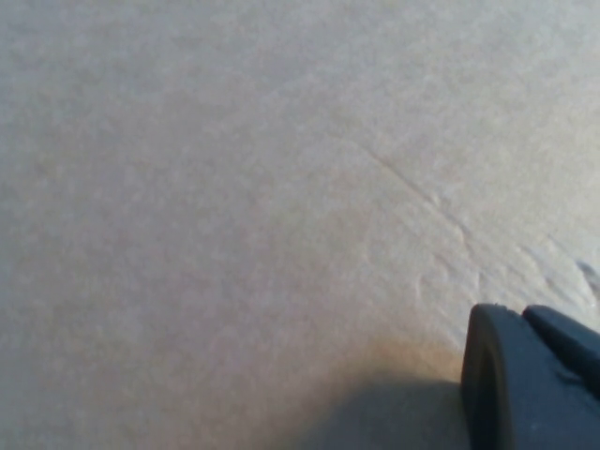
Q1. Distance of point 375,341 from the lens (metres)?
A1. 0.128 metres

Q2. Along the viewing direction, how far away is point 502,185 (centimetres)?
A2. 15.5 centimetres

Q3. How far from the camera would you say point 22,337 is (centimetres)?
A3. 12.0 centimetres

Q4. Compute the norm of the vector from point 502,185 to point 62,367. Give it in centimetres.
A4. 11.7 centimetres

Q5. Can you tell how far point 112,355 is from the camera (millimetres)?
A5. 120 millimetres

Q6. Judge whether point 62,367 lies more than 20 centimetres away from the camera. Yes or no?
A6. No

